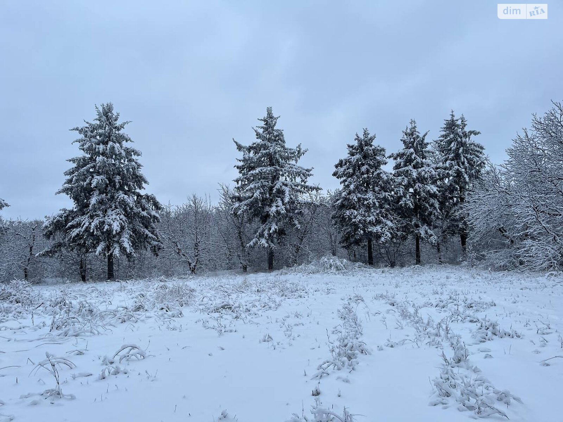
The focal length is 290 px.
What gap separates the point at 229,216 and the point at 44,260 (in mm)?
18642

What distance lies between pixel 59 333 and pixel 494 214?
68.8 ft

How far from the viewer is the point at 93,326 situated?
259 inches

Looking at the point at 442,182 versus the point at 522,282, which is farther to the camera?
the point at 442,182

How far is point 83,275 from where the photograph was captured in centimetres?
2553

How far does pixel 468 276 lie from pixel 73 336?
58.7 ft

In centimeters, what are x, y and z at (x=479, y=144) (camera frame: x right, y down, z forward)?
(1932, -646, 2812)

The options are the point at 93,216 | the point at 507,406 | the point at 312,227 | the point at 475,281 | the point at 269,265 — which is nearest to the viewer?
the point at 507,406

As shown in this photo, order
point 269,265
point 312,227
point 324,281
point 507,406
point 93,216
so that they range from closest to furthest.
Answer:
point 507,406, point 324,281, point 93,216, point 269,265, point 312,227

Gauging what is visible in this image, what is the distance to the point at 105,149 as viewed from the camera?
2105cm

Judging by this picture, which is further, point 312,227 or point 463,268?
point 312,227

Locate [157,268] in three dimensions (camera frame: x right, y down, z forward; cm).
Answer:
(-1206, 556, 2805)

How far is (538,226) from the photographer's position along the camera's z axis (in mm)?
13039

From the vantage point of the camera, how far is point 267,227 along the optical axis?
24609 millimetres

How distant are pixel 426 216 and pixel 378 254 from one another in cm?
670

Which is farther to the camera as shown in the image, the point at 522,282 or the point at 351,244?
the point at 351,244

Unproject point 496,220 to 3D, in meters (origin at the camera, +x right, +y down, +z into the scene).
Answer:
(13.59, 0.61, 18.25)

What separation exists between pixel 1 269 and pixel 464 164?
4089 cm

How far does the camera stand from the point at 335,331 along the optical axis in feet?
20.3

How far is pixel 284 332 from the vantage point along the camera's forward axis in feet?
21.0

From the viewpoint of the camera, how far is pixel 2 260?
26234 mm

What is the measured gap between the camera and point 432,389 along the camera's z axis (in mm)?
3691

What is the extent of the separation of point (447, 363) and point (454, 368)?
13 cm
